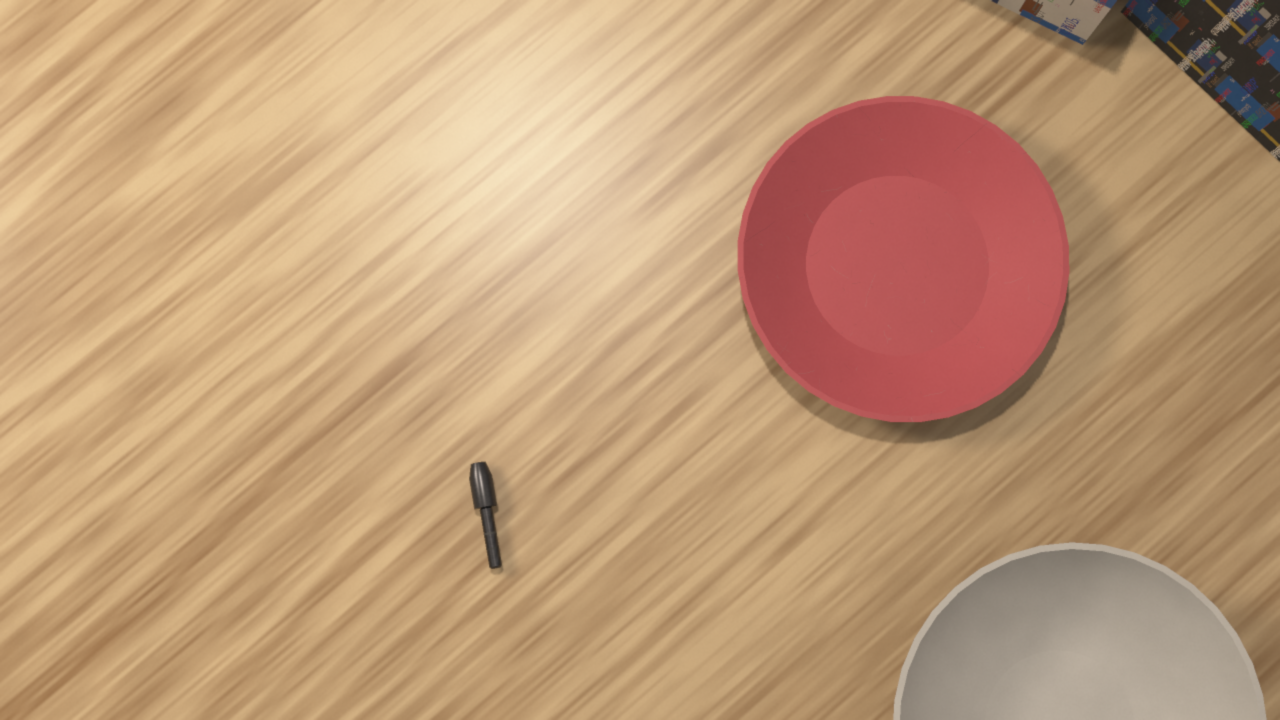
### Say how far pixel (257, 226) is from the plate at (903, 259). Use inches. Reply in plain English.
I get 12.7 in.

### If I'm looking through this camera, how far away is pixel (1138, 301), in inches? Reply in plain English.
Pixel (1138, 301) sits about 36.5 in away.

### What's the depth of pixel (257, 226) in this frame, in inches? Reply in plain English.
Looks like 36.7 in.

